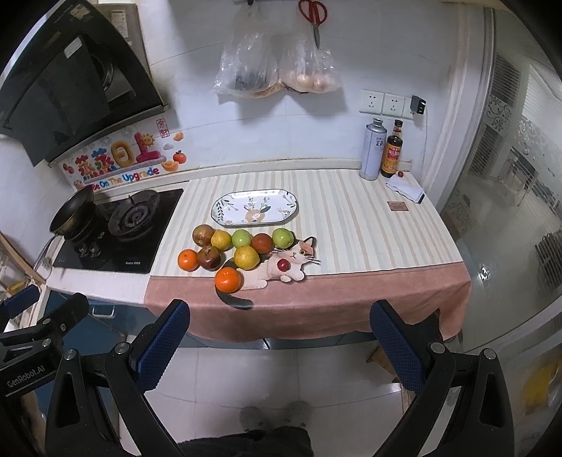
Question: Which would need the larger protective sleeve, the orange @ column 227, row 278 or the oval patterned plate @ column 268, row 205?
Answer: the oval patterned plate

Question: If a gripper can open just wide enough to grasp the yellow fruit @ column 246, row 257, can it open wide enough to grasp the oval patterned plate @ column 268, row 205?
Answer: no

